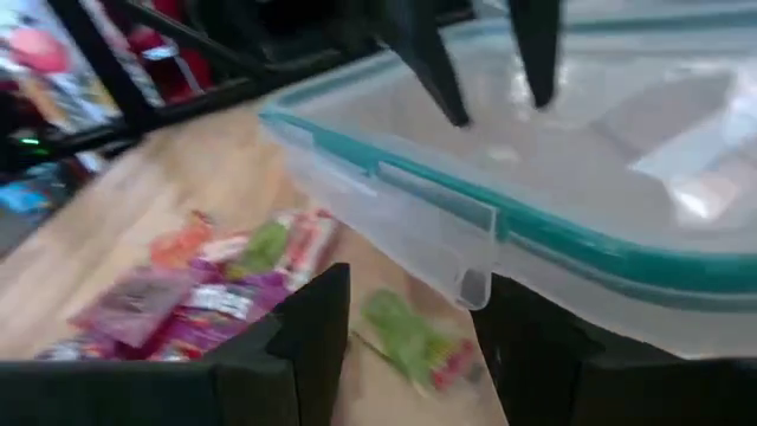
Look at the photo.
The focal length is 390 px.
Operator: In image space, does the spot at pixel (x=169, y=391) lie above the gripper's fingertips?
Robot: No.
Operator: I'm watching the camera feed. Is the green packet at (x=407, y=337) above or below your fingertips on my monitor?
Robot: Below.
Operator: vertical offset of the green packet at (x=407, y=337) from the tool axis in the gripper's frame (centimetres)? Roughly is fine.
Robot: Down: 6 centimetres.
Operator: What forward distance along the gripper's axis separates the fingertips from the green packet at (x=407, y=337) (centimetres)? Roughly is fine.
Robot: Approx. 5 centimetres.
